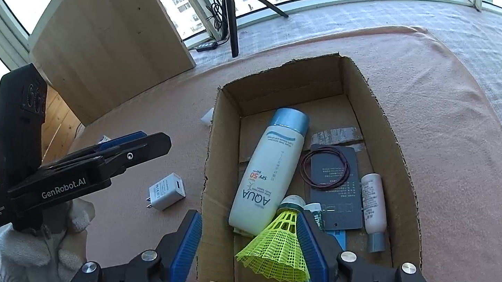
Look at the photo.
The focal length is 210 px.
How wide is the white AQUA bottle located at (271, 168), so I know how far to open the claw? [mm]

About 46 millimetres

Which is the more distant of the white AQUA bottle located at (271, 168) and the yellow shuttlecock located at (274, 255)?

The white AQUA bottle

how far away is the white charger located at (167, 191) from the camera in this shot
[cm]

About 27.0 centimetres

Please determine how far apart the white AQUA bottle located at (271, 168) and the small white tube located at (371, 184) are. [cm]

About 9.8 centimetres

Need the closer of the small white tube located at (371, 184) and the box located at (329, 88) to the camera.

The small white tube

